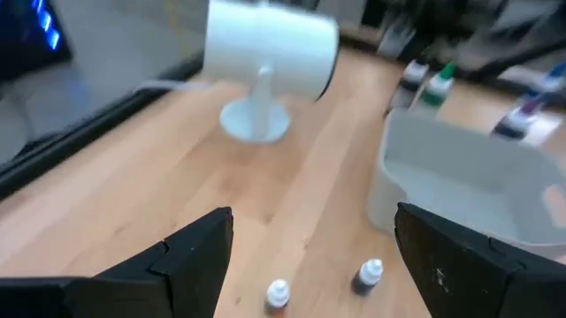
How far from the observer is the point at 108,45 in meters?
2.139

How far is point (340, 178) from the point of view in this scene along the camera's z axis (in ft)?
1.167

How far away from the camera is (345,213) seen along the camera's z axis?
0.318m

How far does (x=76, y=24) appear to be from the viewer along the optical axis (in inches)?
90.81

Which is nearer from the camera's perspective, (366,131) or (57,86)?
(366,131)

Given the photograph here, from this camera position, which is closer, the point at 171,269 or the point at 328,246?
the point at 171,269

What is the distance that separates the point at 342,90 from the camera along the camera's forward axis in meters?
0.516

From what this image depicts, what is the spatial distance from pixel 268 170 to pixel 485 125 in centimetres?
41.6

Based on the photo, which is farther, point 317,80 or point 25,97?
point 25,97

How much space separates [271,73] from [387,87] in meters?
0.312

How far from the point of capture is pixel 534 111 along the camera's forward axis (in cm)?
38.2

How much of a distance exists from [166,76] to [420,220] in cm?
48.4

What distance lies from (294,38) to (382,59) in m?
0.396

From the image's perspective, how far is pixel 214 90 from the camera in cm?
46.2

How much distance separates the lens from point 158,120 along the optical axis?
39.3 centimetres

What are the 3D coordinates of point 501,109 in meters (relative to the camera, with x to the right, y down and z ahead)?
(0.426, -0.104, 0.558)

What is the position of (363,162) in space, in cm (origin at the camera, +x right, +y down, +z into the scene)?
(10.4, 0.0, 38.3)

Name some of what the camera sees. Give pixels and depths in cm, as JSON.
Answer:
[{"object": "small bottles", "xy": [279, 292], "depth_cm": 23.1}]
